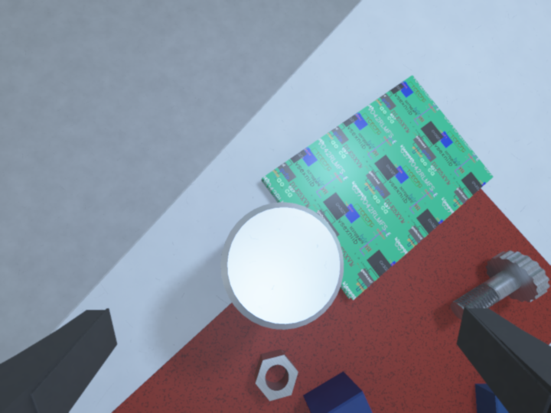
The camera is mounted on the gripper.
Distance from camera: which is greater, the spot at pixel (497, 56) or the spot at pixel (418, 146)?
The spot at pixel (497, 56)
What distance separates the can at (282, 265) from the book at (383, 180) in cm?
17.8 centimetres
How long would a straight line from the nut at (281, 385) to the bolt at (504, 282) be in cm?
22.8 centimetres
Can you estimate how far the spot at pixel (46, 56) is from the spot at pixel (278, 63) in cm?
88.7 centimetres
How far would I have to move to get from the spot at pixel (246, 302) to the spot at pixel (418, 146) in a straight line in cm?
25.4 centimetres
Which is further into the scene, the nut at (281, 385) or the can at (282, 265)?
The nut
